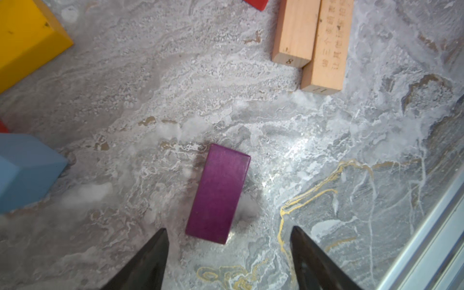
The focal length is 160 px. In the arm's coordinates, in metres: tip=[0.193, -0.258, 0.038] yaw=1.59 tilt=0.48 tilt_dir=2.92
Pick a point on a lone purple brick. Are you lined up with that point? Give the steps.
Lone purple brick: at (218, 193)
Spot straight below the gripper: (227, 222)
Offset right in the picture ≈ -0.007 m
Offset up in the picture ≈ 0.018 m
Picture right, in the arm's axes = (cos(yaw), sin(yaw)) = (cos(1.59), sin(1.59)) = (-0.019, 1.000)
Picture up, in the arm's axes = (-sin(yaw), cos(yaw)) = (-1.000, -0.019)
Move = offset right · picture right + offset up · picture up = -0.007 · (-0.019, 1.000) + 0.018 · (-1.000, -0.019) = (-0.018, -0.007) m
New position = tip + move = (0.193, -0.258) + (-0.018, -0.007) = (0.175, -0.265) m
Length of the move = √((-0.018)² + (-0.007)²) = 0.019 m
Lined up (within 0.02 m)? 0.019 < 0.02, so yes
